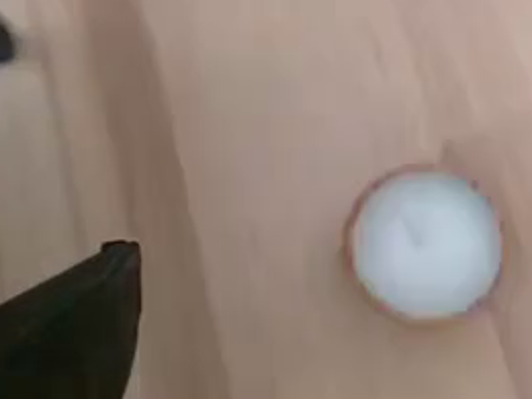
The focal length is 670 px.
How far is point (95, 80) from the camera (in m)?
0.303
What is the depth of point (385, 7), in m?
0.300
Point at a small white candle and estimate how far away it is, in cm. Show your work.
Position in the image: (422, 242)
Opposite edges: (346, 243), (500, 243)
Apparent size = 500 − 346 = 154 px
Actual size ≈ 5.7 cm
Depth = focal length × actual size ÷ apparent size = 670 × 5.7 ÷ 154 = 24.8 cm
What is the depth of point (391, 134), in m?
0.289
